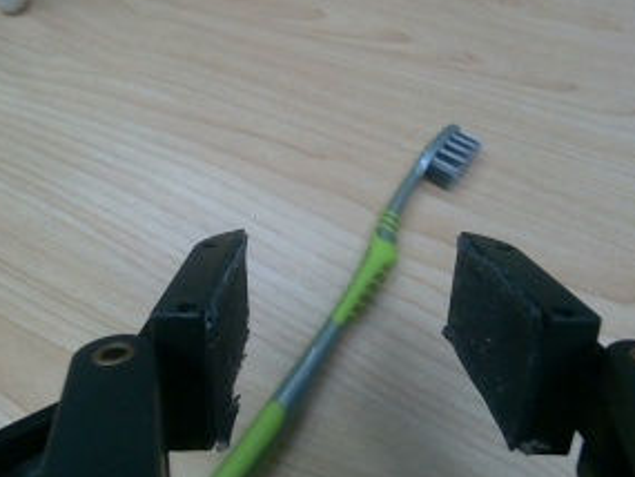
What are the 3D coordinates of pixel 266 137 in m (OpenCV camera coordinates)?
(-0.023, -0.045, 0.215)

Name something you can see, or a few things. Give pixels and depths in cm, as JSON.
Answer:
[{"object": "toothbrush", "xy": [355, 302], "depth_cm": 15.9}]

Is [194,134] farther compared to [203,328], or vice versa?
[194,134]

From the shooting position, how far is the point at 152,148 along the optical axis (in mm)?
211

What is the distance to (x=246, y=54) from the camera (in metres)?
0.247

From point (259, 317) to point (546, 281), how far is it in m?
0.105

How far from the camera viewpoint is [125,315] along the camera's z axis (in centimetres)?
16.7

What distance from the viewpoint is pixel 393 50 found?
25.0 centimetres

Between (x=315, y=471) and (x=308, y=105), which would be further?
(x=308, y=105)

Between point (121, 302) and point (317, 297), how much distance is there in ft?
0.230

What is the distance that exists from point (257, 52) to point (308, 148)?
0.072 meters

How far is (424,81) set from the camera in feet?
0.776

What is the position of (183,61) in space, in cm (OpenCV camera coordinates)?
(-6.8, -9.0, 24.4)

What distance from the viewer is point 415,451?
0.472ft

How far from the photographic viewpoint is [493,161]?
20.9cm

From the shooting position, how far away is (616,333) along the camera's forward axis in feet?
0.546

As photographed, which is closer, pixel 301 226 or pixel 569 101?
pixel 301 226

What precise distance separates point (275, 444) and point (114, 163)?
13.5 cm
